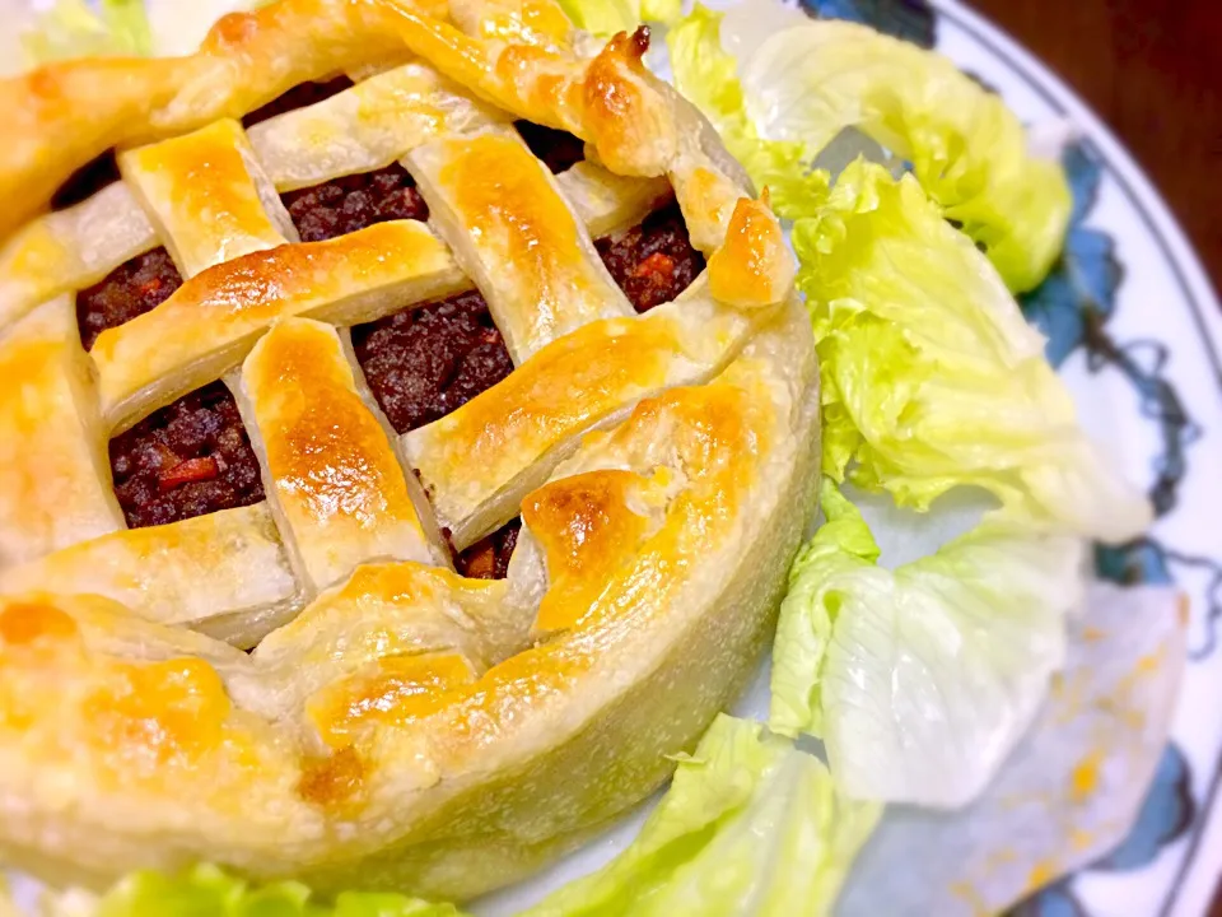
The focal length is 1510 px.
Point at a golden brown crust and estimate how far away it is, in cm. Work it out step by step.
Pixel: (257, 305)
Edges: (99, 373), (438, 241)
Size in the image = sqrt((438 - 99)**2 + (373 - 241)**2) = 364 px
Real size ~ 5.9 cm
Distance from the camera = focal length * real size / size in the image = 1510 * 5.9 / 364 = 24.5 cm
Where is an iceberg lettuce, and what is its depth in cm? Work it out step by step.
Pixel: (942, 367)
Edges: (820, 210), (1102, 539)
Size in the image = sqrt((1102 - 820)**2 + (539 - 210)**2) = 433 px
Real size ~ 7.6 cm
Distance from the camera = focal length * real size / size in the image = 1510 * 7.6 / 433 = 26.5 cm
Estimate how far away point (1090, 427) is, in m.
0.25
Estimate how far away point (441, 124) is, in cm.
26.9
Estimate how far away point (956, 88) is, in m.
0.28
